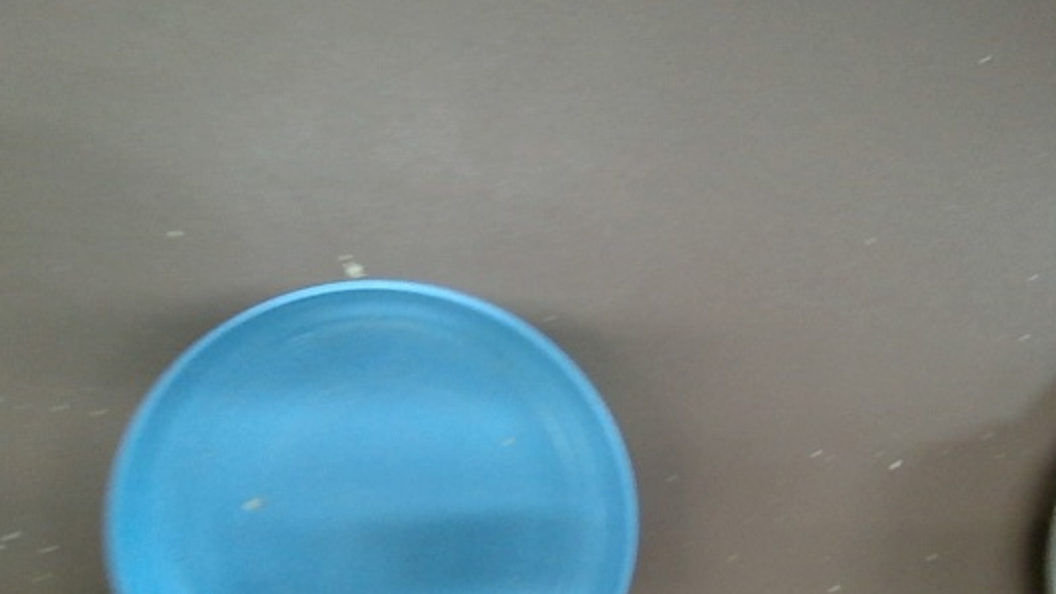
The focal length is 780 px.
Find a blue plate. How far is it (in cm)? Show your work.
Location: (375, 494)
Endpoints: (107, 525), (635, 525)
Size in pixels = 635 - 107 = 528 px
Actual size ≈ 19.9 cm
Distance = focal length · actual size / size in pixels = 780 · 19.9 / 528 = 29.4 cm
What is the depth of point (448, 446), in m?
0.314
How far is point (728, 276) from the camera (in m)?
0.325
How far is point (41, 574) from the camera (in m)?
0.309
